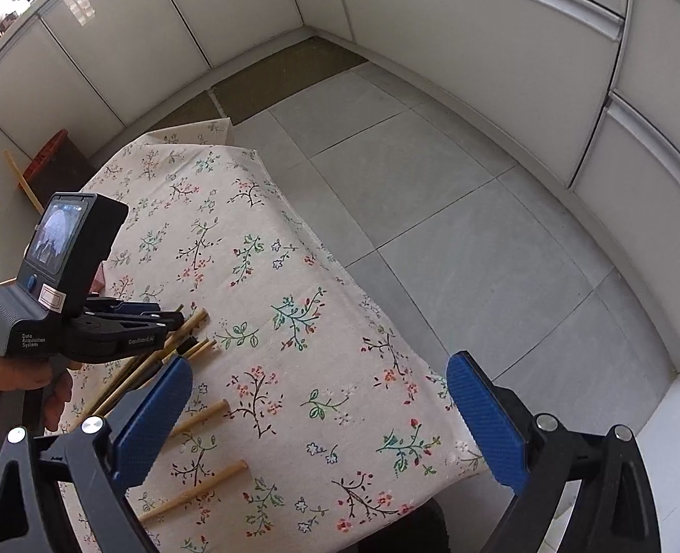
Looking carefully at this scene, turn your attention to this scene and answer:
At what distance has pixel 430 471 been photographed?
182 millimetres

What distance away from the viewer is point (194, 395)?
24.1 cm

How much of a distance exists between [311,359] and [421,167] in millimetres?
527

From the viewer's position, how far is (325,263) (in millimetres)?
296

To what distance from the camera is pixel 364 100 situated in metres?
0.766

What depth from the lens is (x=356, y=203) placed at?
62.2 cm

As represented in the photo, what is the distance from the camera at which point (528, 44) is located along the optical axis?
314 millimetres

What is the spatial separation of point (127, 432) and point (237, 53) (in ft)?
4.288

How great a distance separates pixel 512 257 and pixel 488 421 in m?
0.505

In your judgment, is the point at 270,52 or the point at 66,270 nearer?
the point at 66,270

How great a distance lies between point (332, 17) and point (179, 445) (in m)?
1.119

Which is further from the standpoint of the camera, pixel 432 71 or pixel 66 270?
pixel 432 71

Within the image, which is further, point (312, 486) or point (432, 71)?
point (432, 71)

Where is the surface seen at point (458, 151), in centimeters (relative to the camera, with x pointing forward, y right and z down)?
(62.7, 26.6, -27.4)

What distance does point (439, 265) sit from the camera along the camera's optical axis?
1.738 feet

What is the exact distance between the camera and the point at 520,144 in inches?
19.34

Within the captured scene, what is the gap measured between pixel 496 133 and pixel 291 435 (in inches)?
26.25

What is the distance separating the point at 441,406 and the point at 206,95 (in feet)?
4.155

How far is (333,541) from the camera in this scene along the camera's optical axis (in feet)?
0.559

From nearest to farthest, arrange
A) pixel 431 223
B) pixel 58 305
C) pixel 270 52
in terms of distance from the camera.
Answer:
pixel 58 305
pixel 431 223
pixel 270 52

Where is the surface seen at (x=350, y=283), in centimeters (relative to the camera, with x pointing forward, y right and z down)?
(29.0, 0.9, 0.7)

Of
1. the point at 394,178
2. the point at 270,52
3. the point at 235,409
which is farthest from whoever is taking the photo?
the point at 270,52

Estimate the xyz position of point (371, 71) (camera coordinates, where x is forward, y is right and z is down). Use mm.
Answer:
(834, 108, -637)
